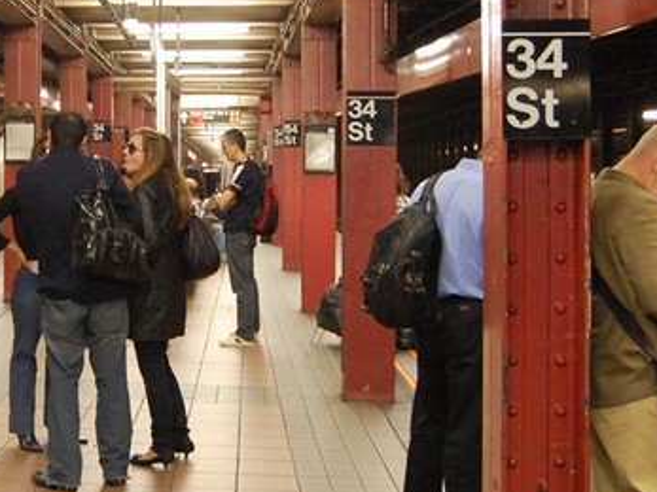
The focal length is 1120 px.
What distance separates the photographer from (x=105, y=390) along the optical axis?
5666 millimetres

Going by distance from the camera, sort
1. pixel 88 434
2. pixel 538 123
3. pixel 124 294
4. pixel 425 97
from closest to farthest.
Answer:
pixel 538 123 < pixel 124 294 < pixel 88 434 < pixel 425 97

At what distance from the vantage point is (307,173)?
494 inches

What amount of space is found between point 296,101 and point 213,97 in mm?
14732

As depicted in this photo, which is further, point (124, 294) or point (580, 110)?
point (124, 294)

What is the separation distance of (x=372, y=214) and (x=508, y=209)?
480 centimetres

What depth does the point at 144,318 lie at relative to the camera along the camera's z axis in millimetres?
5812

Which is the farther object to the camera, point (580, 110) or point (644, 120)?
point (644, 120)

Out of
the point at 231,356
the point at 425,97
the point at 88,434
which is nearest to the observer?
the point at 88,434

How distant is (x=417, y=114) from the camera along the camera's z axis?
19121 mm

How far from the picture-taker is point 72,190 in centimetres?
542

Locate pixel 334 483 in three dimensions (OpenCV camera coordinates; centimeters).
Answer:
(2, 126, 607)

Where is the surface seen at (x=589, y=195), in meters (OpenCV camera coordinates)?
(0.85, -0.17, 3.85)

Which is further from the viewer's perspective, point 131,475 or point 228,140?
point 228,140

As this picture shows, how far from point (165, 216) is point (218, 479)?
1.45m

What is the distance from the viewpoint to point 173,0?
563 inches

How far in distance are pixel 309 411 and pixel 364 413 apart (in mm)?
377

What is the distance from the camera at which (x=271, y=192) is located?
11067 millimetres

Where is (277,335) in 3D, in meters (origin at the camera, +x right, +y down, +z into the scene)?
(-0.53, 0.90, 11.25)

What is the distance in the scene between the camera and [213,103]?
115 feet

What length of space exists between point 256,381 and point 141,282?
332 centimetres

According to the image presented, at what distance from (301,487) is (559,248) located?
265cm

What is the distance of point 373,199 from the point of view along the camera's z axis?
8537mm
